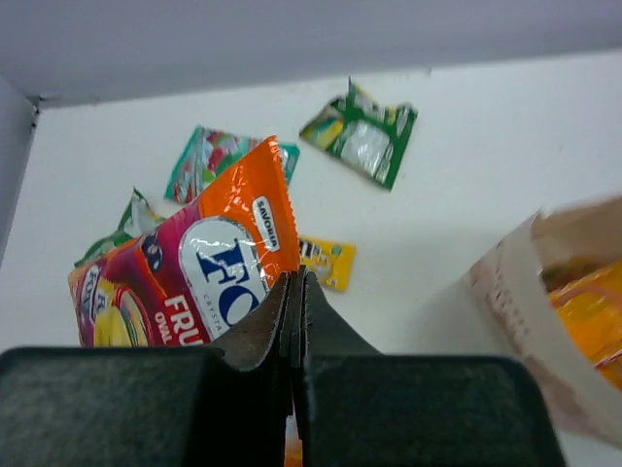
Query: What's the camera's distance to the green-white pouch near 362,144? In inches, please.
Result: Approximately 21.0 inches.
Query: Need depth of the point at 474,48 from the camera. In inches, please.
Result: Approximately 25.7 inches.
Query: quick q: the teal pouch near 210,161 under 30 inches from the cam?
Result: Yes.
Query: Please tell me the depth of the green pouch near 131,219 as seen from the camera. In inches, please.
Result: Approximately 19.6 inches.
Query: Tell me the distance from the camera to the yellow bar near 328,261. In inches, please.
Result: Approximately 19.1 inches.
